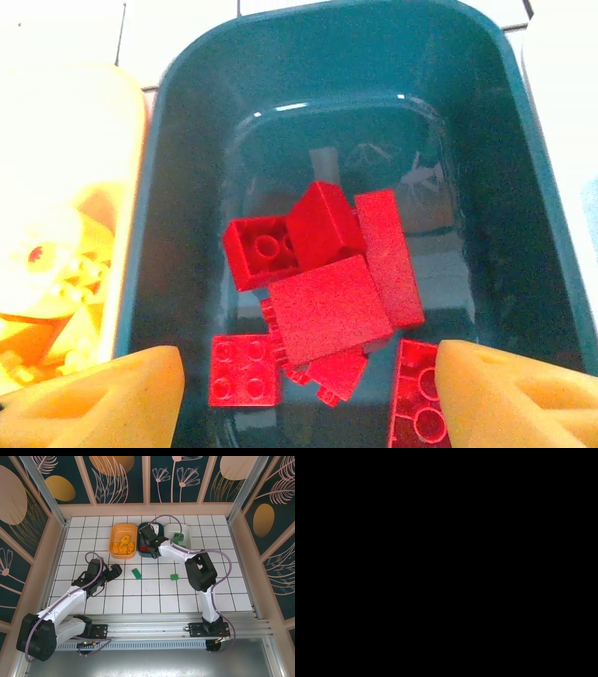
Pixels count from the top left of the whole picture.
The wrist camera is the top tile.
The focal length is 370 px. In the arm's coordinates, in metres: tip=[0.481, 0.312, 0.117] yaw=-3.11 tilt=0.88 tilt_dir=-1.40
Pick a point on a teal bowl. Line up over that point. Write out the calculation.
Teal bowl: pixel (188, 187)
Going straight down, the gripper lands at: (333, 372)
Offset right in the picture ≈ -0.070 m
Offset up in the picture ≈ 0.092 m
Picture right, in the arm's axes = (cos(yaw), sin(yaw)) = (cos(-3.11), sin(-3.11)) = (-1.000, -0.032)
Picture up, in the arm's axes = (-sin(yaw), cos(yaw)) = (0.032, -1.000)
Move = offset right * picture right + offset up * picture up = -0.070 * (-1.000, -0.032) + 0.092 * (0.032, -1.000) = (0.073, -0.090) m
Target = tip + move = (0.481, 0.312) + (0.073, -0.090) = (0.554, 0.222) m
Distance to move = sqrt(0.073^2 + (-0.090)^2) = 0.116 m
Lined up before the move (within 0.02 m)? 0.116 >= 0.02, so no
